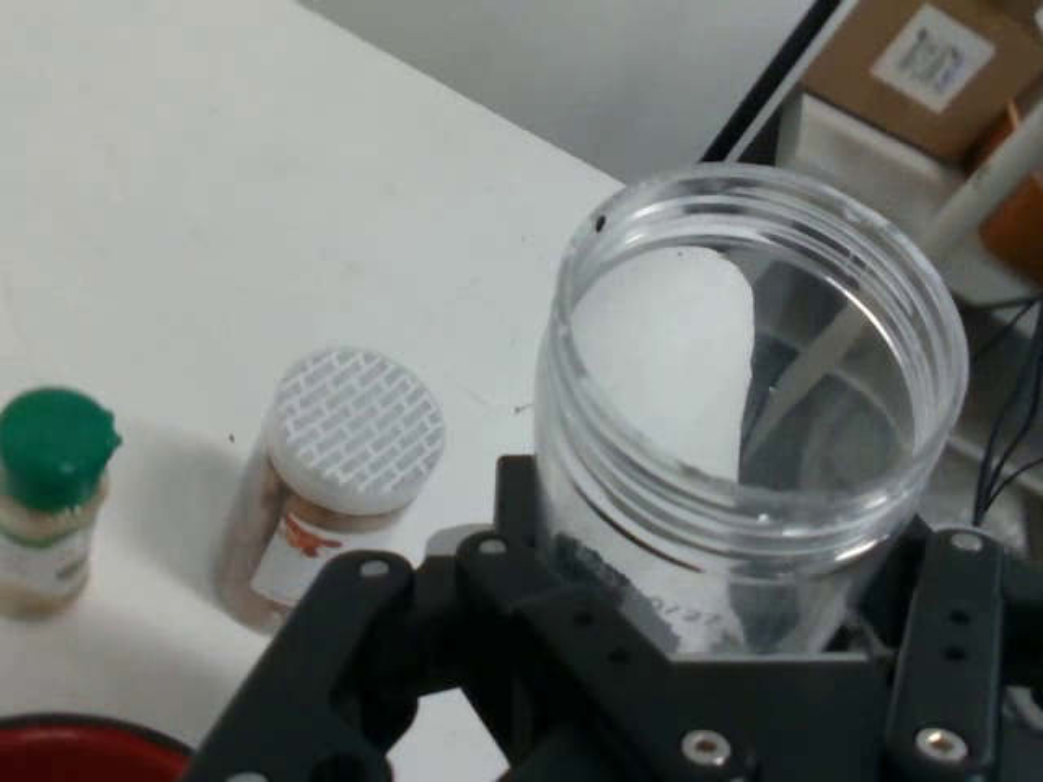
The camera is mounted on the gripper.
Measure the width of the white perforated lid from the image. Use a full sentence.
=> The width of the white perforated lid is 2.4 in.
Based on this photo, what's the distance between the small green-capped bottle at x=52, y=491 and the white perforated lid at x=346, y=465? Use a full sentence.
=> A string stretched from the small green-capped bottle to the white perforated lid would measure 3.7 in.
